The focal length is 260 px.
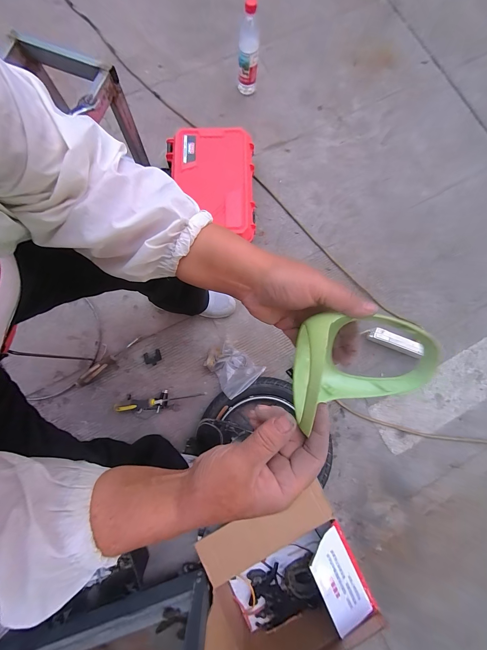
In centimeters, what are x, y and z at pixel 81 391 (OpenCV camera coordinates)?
(-46.9, 19.2, 76.3)

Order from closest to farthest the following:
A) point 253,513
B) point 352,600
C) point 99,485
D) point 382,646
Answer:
point 253,513
point 99,485
point 352,600
point 382,646

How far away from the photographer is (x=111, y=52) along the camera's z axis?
1.003 m

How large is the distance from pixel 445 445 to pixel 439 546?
0.270m

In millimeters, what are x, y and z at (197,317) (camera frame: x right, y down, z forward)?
(-142, -24, 817)

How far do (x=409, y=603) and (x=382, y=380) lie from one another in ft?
2.774

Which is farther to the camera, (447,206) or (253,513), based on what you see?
(447,206)

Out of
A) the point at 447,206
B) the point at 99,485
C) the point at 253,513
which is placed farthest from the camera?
the point at 447,206

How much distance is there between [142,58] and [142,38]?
0.104 metres

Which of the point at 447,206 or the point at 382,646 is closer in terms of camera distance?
the point at 382,646

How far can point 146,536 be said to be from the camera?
0.215 metres

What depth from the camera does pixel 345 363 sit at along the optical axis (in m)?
0.304

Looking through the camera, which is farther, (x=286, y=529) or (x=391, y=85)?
(x=391, y=85)

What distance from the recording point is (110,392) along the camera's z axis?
2.497 ft

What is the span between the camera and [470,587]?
73.1cm

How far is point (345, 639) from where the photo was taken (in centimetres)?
54.9

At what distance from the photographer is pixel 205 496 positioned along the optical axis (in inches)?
8.26

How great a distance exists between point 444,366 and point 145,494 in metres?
0.923

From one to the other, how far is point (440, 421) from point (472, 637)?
0.573 metres

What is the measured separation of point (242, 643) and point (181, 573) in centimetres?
19.9

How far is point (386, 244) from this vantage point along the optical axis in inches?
35.88

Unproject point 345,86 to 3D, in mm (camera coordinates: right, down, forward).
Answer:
(395, -920, 1016)

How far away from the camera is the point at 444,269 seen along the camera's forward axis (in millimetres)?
898
